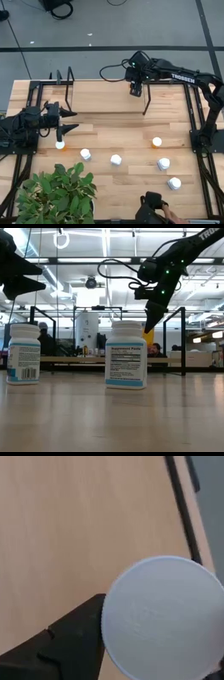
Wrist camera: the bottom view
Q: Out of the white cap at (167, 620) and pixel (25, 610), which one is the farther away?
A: Pixel (25, 610).
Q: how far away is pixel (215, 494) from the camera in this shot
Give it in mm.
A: 1158 mm.
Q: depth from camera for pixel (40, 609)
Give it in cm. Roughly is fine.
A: 19 cm.
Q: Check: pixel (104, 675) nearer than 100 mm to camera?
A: No.
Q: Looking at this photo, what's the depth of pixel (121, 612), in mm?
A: 90 mm.
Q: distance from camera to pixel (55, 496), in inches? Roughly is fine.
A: 8 in.
